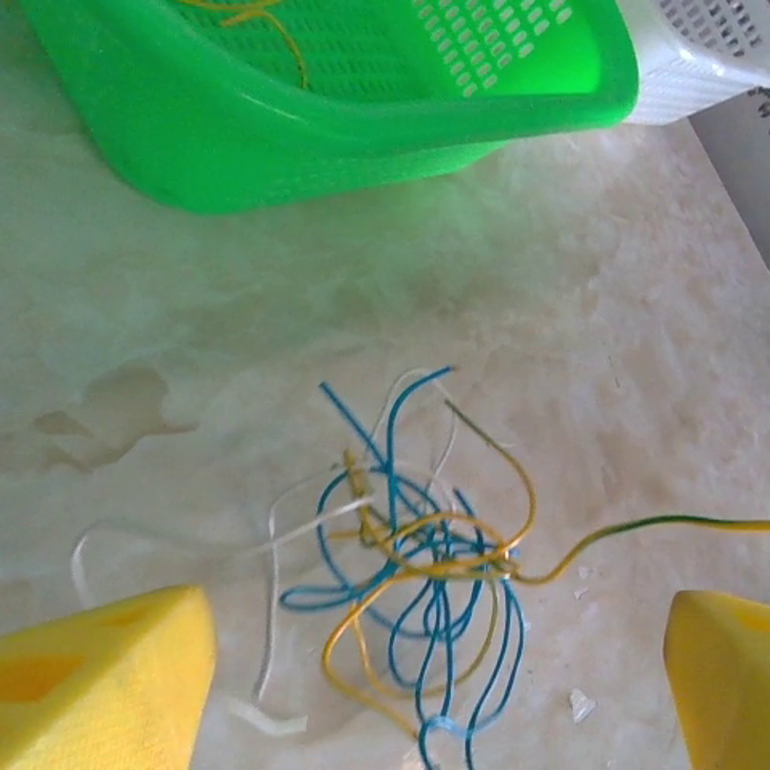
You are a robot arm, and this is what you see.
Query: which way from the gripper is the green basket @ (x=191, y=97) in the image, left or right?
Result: Left.
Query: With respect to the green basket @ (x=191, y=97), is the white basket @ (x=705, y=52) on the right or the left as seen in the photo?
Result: Right.
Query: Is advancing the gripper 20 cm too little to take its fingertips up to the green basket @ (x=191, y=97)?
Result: No.
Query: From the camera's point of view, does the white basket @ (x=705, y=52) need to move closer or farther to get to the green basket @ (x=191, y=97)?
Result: Closer.
